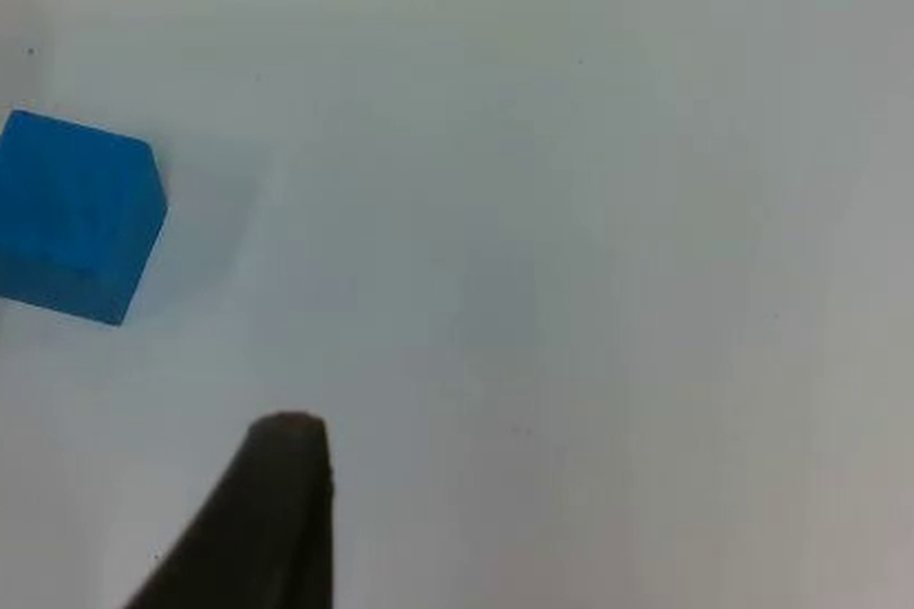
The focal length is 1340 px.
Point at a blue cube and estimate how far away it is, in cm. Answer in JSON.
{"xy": [62, 215], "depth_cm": 43.0}
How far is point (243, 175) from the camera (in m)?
0.494
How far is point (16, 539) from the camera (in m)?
0.427
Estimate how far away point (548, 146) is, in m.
0.504
